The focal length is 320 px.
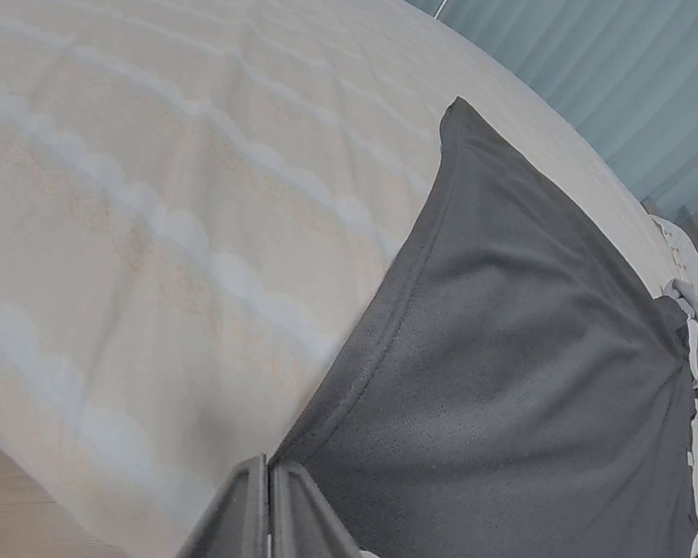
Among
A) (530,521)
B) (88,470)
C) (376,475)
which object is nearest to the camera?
(88,470)

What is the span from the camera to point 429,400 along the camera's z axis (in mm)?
127

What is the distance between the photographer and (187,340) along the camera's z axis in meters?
0.102

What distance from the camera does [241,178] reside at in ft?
0.502

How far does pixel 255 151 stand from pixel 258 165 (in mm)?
12

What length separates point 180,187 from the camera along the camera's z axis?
0.431ft

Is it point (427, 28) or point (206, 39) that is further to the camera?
point (427, 28)

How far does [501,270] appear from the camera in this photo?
7.60 inches

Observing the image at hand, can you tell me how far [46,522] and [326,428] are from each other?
1.726 feet

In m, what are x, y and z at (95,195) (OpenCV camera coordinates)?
(-0.106, -0.039, 0.108)

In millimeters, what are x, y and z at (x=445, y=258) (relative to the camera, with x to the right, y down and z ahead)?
(52, -11, 176)

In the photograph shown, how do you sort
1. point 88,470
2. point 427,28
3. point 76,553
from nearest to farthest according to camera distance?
point 88,470 < point 76,553 < point 427,28

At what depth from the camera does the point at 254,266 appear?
0.430 feet

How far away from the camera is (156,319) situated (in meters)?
0.099

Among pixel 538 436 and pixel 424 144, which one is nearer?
pixel 538 436

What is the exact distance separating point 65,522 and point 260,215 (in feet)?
1.738

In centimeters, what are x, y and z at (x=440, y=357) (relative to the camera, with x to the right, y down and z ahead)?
(4.1, 3.3, 14.0)

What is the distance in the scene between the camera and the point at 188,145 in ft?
0.481

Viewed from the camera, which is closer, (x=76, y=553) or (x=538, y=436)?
(x=538, y=436)

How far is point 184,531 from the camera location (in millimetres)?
77

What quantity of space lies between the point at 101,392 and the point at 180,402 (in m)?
0.027

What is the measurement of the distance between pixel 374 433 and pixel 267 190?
123 mm

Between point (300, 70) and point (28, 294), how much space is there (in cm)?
26.3
